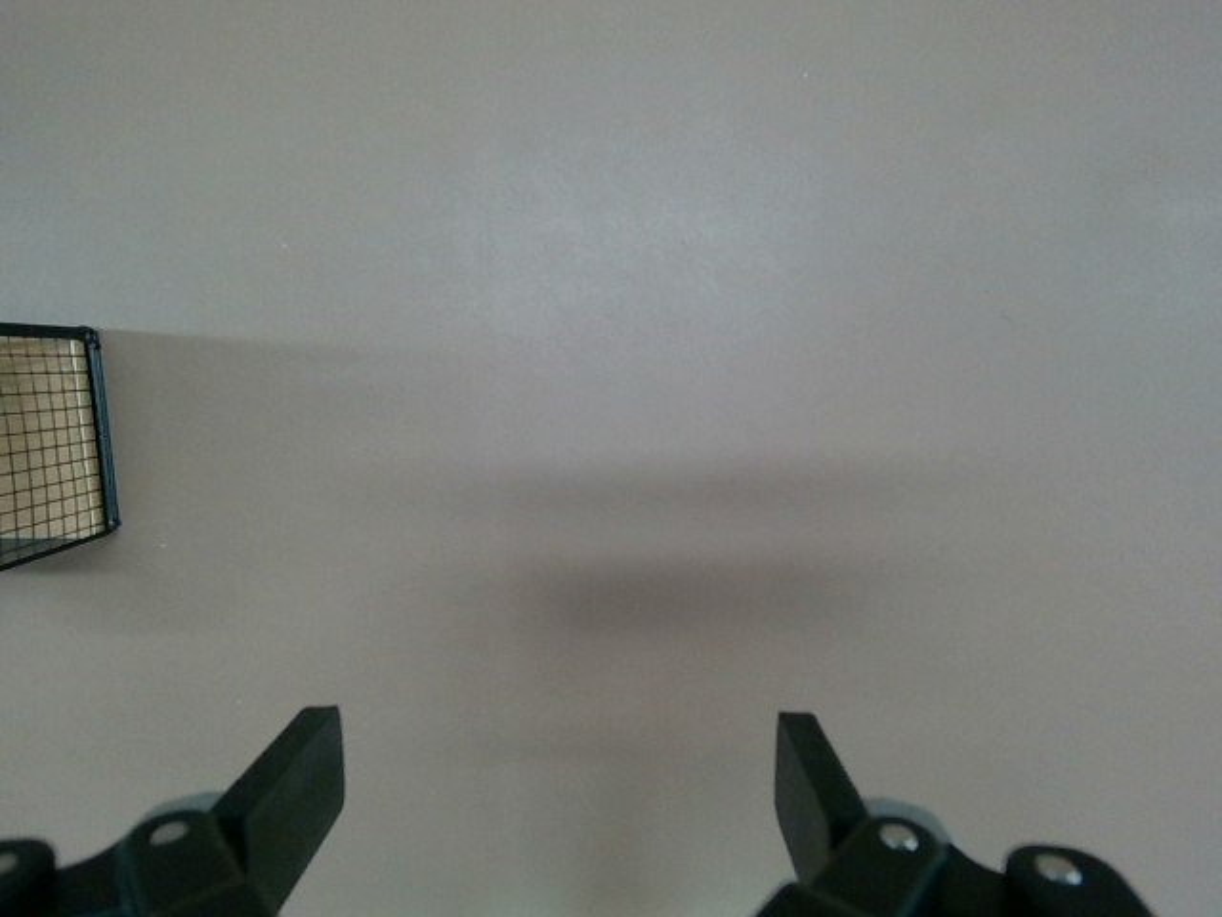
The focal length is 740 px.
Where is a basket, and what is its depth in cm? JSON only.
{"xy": [48, 440], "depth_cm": 52.6}
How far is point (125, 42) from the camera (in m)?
0.52
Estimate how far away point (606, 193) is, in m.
0.53
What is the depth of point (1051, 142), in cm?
50.9
